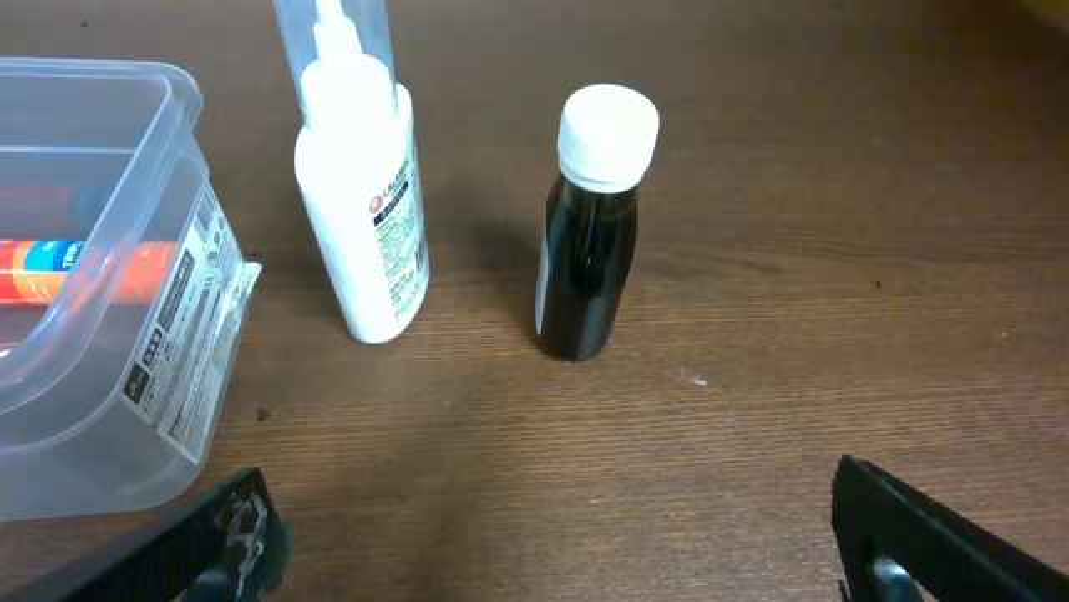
(1) Not the length, the width: how wide is the dark bottle at <610, 122> in m?
Solution: 0.032 meters wide.
(2) Camera distance of the white bottle at <354, 158> in m?
Solution: I'd estimate 0.168 meters.
(3) How far is the dark bottle at <610, 122> from me, looking through this camera in m?
Solution: It's roughly 0.163 meters from the lens.
